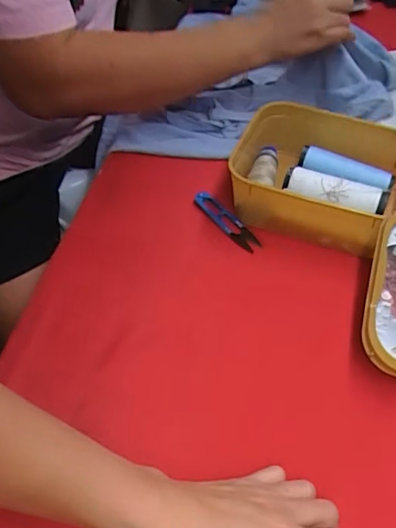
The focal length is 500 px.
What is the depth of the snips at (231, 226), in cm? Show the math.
Opposite edges: (198, 192), (258, 247)
Physical span ≈ 8.9 cm
Span in pixels = √((258 − 198)² + (247 − 192)²) = 81 px
Distance = focal length × physical span ÷ span in pixels = 500 × 8.9 ÷ 81 = 54.9 cm
